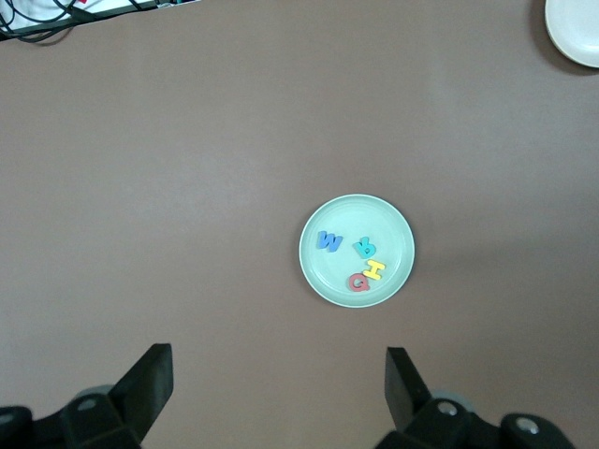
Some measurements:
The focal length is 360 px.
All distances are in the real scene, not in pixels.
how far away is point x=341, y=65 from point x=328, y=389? I get 590 mm.
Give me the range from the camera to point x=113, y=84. Around 657 mm.
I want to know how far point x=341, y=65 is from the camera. Its depth is about 631 mm.
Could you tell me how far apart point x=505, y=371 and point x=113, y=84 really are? Somewhere around 889 mm.
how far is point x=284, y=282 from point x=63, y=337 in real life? approx 451 mm
